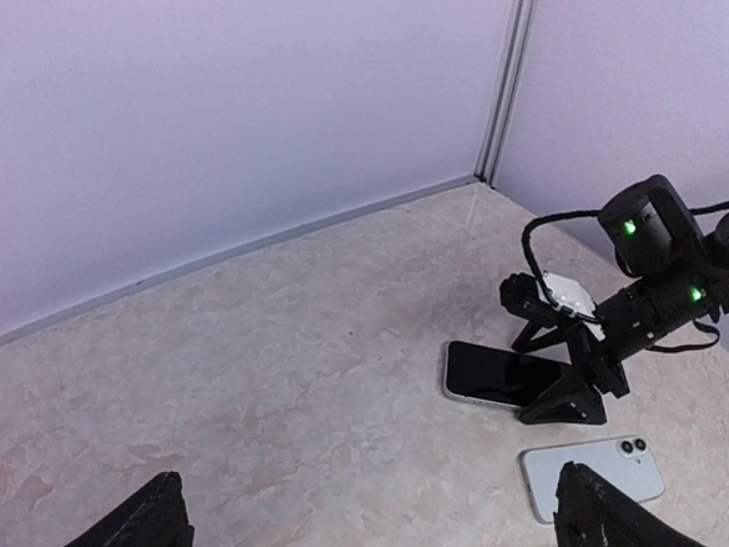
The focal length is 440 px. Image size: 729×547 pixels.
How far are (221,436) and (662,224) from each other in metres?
0.396

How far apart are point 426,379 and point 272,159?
327mm

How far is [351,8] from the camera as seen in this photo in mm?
477

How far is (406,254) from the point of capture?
0.577 meters

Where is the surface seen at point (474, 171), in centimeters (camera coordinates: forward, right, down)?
(83.7, 21.7, -20.1)

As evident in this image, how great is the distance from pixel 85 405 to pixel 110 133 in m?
0.270

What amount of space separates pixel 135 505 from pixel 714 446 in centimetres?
54.2

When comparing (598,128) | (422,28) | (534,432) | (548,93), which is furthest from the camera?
(548,93)

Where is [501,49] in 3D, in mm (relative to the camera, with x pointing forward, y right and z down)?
(681, 239, -394)

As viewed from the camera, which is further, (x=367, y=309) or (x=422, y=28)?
(x=422, y=28)

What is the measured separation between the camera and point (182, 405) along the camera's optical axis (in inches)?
14.15

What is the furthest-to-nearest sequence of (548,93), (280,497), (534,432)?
(548,93) > (534,432) > (280,497)

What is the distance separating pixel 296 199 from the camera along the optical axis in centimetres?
59.9

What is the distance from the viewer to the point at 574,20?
586 mm

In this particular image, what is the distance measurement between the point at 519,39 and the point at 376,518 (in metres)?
0.751

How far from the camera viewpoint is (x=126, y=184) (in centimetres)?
43.0

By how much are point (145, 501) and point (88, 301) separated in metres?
0.482

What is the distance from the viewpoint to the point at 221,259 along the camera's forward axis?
1.804 feet

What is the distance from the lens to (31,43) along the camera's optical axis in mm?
283

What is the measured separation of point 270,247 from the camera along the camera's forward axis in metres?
0.554

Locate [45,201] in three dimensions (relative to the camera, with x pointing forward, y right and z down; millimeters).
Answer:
(374, -333, -76)

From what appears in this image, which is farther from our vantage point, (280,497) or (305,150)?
(305,150)

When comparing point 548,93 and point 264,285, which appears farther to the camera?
point 548,93
